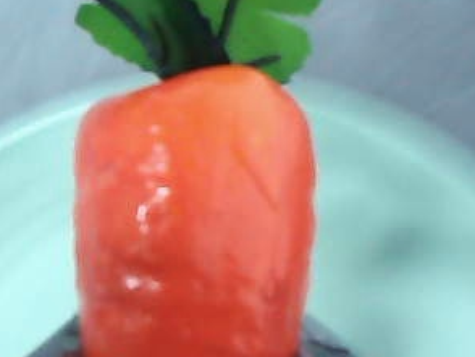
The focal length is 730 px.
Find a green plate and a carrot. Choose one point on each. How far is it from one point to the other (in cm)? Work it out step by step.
Green plate: at (448, 285), depth ~ 22.1 cm
Carrot: at (194, 217), depth ~ 9.5 cm
Difference in the image plane ~ 8.2 cm
Depth difference = 22.1 - 9.5 = 12.6 cm
Total distance = sqrt(difference in the image plane**2 + depth difference**2) = sqrt(8.2**2 + 12.6**2) = 15.0 cm
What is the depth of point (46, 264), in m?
0.226
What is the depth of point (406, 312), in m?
0.216
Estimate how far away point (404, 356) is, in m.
0.209
